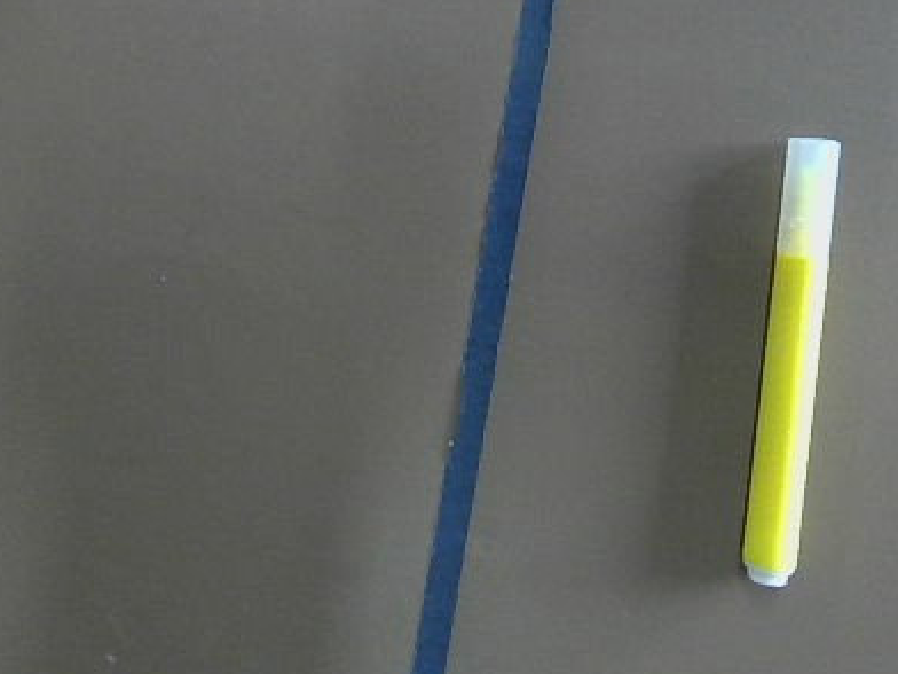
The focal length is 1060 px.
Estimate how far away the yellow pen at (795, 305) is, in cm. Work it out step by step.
True size ≈ 13.4 cm
Opposite edges: (766, 585), (813, 138)
Apparent size = √((813 - 766)² + (585 - 138)²) = 449 px
Depth = focal length · true size / apparent size = 1060 · 13.4 / 449 = 31.6 cm
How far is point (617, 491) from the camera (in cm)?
32.4
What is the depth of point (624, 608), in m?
0.324
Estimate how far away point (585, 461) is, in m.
0.324
